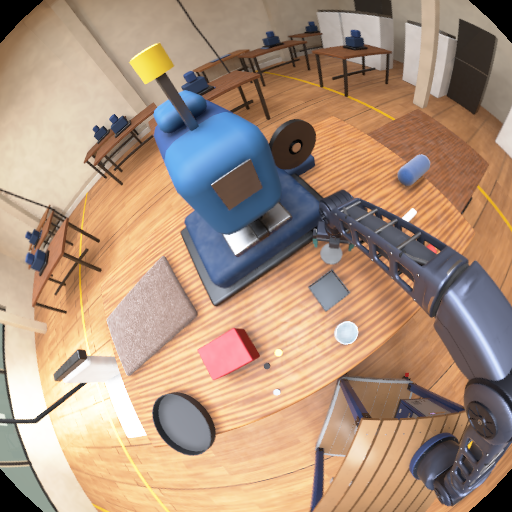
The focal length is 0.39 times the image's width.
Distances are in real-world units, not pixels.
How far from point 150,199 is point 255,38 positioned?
4.652 metres

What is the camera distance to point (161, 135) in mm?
390

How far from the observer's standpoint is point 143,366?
0.741m

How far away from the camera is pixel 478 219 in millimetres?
1088

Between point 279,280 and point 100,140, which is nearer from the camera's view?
point 279,280

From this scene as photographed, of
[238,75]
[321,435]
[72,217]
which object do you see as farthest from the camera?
[72,217]

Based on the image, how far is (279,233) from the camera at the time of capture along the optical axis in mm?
629

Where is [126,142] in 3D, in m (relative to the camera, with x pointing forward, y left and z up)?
(3.284, 2.862, 2.508)

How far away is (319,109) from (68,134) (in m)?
5.014

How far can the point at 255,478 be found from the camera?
92.2 centimetres

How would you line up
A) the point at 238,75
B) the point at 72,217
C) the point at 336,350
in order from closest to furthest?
1. the point at 336,350
2. the point at 238,75
3. the point at 72,217

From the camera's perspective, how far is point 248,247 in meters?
0.619

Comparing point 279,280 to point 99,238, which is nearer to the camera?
point 279,280

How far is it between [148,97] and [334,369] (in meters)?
5.236

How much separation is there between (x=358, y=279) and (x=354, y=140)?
750mm

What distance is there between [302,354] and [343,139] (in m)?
1.038

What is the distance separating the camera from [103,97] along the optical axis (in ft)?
7.694

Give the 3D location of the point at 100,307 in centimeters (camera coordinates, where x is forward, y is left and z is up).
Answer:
(203.4, 205.7, -68.1)

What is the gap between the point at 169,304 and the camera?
2.558 feet

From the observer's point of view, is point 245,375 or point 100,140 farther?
point 100,140

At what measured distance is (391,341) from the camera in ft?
3.636

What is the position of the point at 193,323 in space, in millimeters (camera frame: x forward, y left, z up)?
(751, 252, -272)

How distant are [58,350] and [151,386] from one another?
3.702 meters
